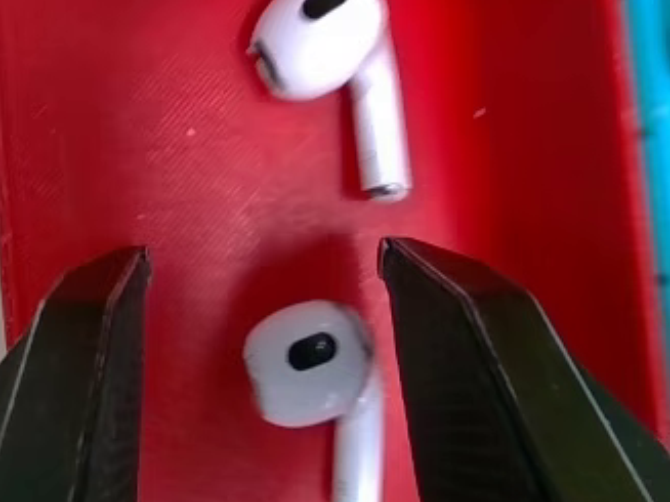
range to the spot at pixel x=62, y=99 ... 109 millimetres
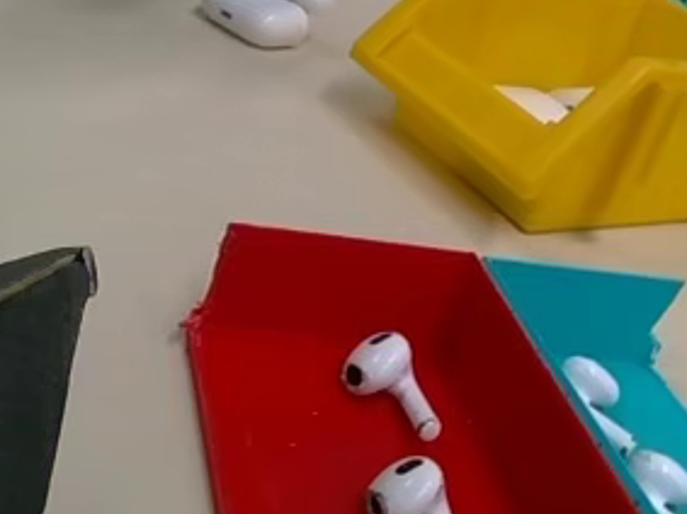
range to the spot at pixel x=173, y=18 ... 482 millimetres
